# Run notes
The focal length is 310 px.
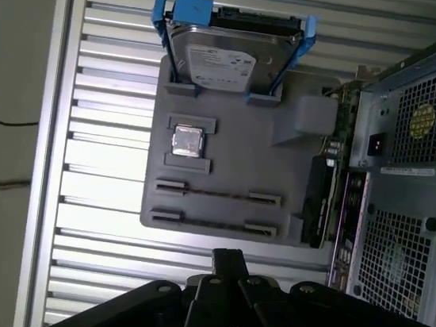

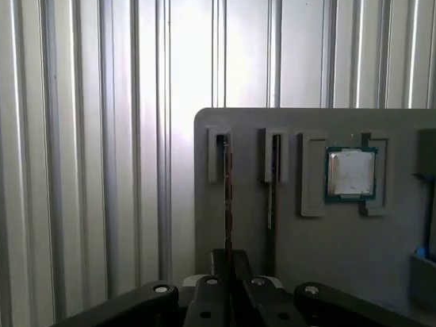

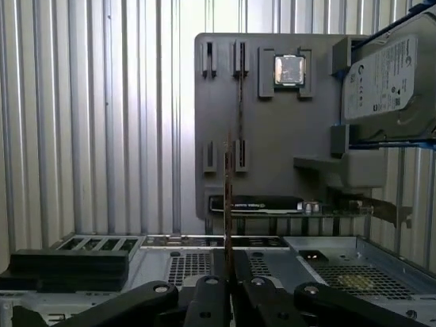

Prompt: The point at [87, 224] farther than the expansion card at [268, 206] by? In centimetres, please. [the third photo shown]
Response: 6.6 centimetres

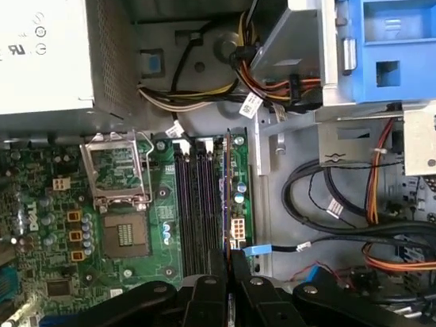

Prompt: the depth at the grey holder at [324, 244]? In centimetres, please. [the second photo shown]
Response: 22.8 centimetres

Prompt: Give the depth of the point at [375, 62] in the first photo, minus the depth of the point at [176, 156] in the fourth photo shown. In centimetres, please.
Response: 11.6 centimetres

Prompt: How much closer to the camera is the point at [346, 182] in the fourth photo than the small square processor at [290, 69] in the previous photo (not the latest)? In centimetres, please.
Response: 4.8 centimetres

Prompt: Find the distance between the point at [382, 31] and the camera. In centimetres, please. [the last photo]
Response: 14.3 centimetres

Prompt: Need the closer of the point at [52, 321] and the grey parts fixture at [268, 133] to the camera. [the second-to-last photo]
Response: the point at [52, 321]

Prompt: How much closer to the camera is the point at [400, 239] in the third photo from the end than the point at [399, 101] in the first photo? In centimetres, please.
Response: 9.0 centimetres

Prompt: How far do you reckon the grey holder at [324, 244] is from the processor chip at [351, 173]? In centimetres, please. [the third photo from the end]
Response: 5.6 centimetres

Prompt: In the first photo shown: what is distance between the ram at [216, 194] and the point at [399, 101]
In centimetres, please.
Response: 21.4 centimetres

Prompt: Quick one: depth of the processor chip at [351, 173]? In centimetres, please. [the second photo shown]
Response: 21.5 centimetres

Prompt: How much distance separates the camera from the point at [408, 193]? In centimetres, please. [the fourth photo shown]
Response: 29.9 centimetres

